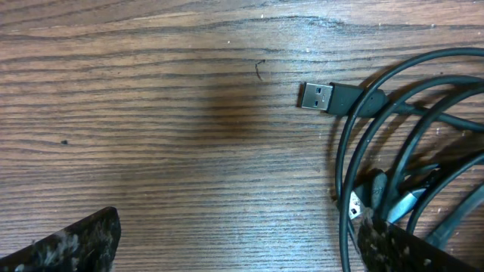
The lateral move that lines the hand up with the metal USB plug at (318, 93) is 0.04 meters right.
Along where the gripper points, the separation between its tips and the metal USB plug at (318, 93) is 0.04 meters.
